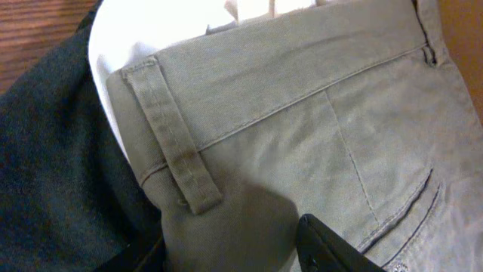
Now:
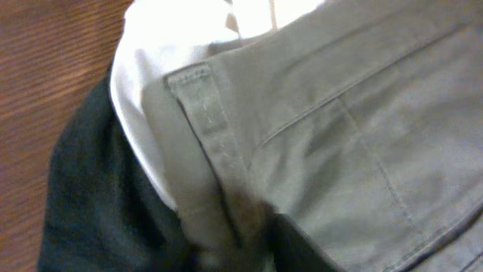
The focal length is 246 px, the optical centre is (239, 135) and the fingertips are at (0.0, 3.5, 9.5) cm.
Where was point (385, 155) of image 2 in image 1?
[355, 149]
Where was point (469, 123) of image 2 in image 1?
[410, 131]
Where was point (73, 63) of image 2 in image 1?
[26, 9]
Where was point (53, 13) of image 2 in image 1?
out of view
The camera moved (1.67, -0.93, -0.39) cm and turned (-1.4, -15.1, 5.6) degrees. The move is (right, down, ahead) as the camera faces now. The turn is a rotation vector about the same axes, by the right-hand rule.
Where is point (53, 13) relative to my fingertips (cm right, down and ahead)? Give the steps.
In image 1: out of view, so can't triangulate
Estimated depth: about 12.9 cm
Right of the camera: about -9.9 cm
Down from the camera: about -6.5 cm
Offset = (right, down, depth) - fingertips = (-9.9, -6.5, 12.9) - (0.0, 3.5, 9.5) = (-9.9, -10.0, 3.4) cm
Between the fingers? no
